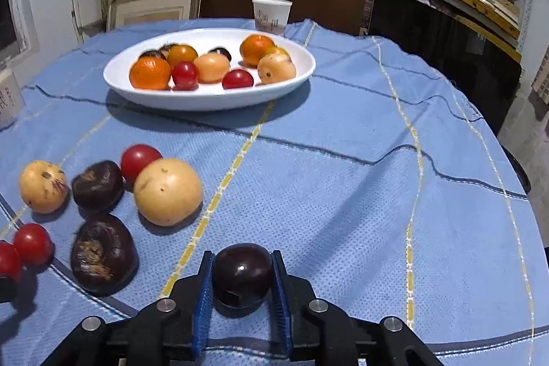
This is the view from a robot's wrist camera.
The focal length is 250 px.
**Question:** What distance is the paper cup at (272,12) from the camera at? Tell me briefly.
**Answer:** 0.352 m, roughly.

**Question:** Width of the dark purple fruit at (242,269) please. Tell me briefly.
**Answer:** Close to 0.027 m.

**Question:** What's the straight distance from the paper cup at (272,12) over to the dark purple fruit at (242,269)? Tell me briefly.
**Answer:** 0.435 m or so.

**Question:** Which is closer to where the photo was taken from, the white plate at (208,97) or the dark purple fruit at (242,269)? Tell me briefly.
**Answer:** Should be the dark purple fruit.

